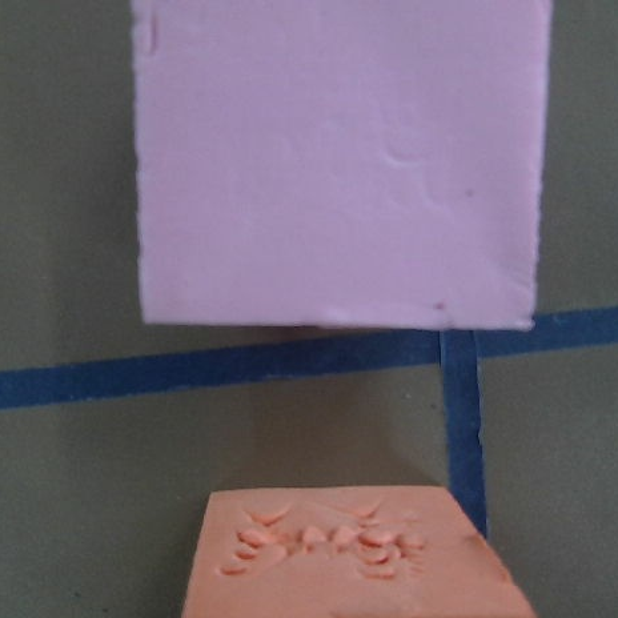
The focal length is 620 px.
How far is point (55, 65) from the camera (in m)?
0.144
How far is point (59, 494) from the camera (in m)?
0.159
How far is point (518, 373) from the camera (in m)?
0.161
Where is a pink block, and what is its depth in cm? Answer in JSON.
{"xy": [333, 159], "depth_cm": 9.4}
